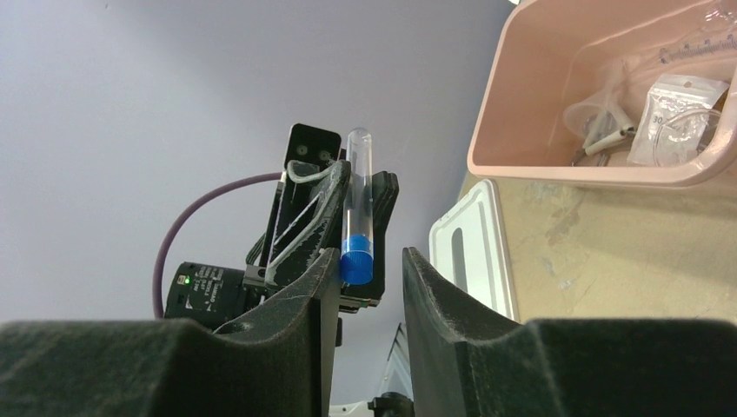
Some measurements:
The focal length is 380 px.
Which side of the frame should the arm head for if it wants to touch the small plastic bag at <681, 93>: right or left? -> Right.
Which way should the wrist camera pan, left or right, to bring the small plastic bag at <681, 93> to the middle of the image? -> Right.
